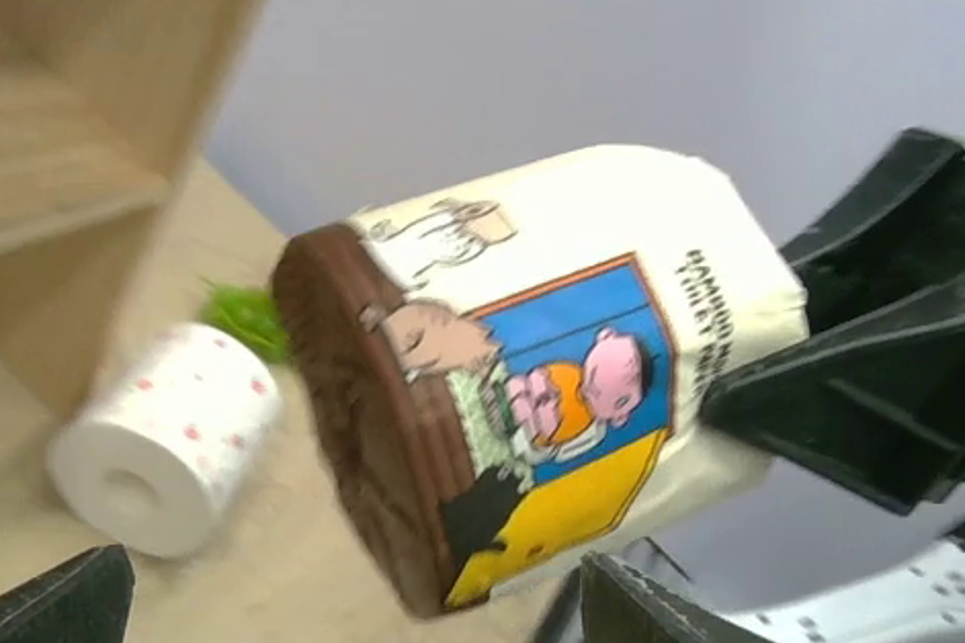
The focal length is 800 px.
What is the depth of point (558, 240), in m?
0.201
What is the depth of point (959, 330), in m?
0.207
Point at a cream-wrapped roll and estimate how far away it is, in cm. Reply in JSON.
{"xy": [531, 322], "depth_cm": 19.0}
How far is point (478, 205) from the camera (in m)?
0.209
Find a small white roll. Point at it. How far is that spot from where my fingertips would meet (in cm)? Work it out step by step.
Where the fingertips would meet: at (352, 568), depth ~ 14.8 cm
Small white roll: at (148, 465), depth ~ 46.8 cm
Forward = object depth - fingertip depth = 46.8 - 14.8 = 32.0 cm
Right of the fingertips ~ -13.7 cm
Down from the fingertips ~ -0.7 cm
Distance = sqrt(forward**2 + right**2 + down**2) = sqrt(32.0**2 + (-13.7)**2 + (-0.7)**2) = 34.8 cm
